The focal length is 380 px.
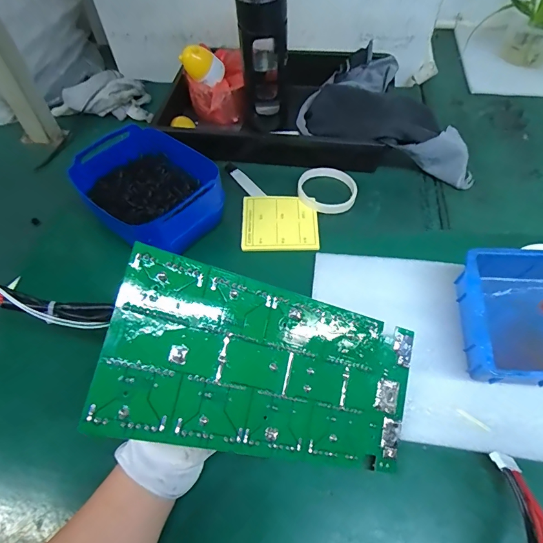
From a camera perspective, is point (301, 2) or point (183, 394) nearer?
point (183, 394)

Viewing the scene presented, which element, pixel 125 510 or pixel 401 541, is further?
pixel 401 541

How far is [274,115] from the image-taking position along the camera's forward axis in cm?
63.9

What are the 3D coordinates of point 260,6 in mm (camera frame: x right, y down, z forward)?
(-16, -356, 521)

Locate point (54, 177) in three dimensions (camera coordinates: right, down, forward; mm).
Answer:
(-387, -167, 662)

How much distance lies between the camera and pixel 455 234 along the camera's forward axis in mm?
524

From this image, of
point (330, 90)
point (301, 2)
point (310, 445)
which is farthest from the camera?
point (301, 2)

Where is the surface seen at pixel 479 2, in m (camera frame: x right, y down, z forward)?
(0.423, -0.548, 0.808)

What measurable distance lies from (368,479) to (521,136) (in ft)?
1.94

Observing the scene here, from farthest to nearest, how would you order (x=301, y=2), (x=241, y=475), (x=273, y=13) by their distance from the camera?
(x=301, y=2) → (x=273, y=13) → (x=241, y=475)

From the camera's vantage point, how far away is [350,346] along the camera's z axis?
35.3 centimetres

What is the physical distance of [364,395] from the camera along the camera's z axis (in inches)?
13.89

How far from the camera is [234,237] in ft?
1.73

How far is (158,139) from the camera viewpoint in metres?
0.57

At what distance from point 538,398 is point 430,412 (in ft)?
0.36

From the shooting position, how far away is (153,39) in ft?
2.42

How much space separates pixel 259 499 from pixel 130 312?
227 mm

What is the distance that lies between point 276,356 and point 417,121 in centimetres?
40.9

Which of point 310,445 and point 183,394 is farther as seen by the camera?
point 310,445

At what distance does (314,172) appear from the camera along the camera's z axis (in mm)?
584

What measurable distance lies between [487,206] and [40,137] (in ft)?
2.44

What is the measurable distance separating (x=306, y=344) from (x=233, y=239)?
0.775 feet

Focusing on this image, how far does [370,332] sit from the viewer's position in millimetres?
366
